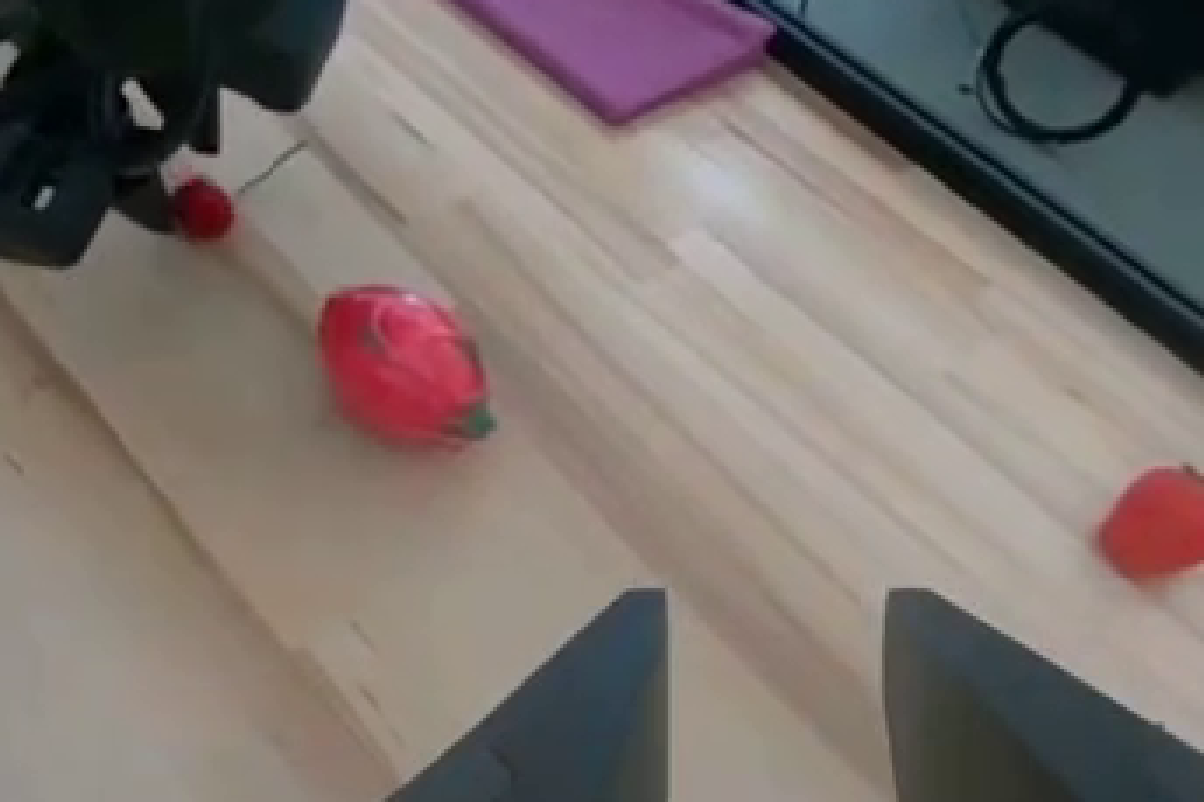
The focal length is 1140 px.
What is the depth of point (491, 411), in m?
0.423
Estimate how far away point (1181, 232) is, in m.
2.103
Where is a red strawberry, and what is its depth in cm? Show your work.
Location: (1163, 530)
Edges: (1161, 469), (1202, 562)
Size in the image = √((1202 - 1161)² + (562 - 469)²) = 102 px
True size ≈ 3.7 cm
Distance from the camera = focal length × true size / size in the image = 1140 × 3.7 / 102 = 41.4 cm
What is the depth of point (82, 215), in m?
0.336
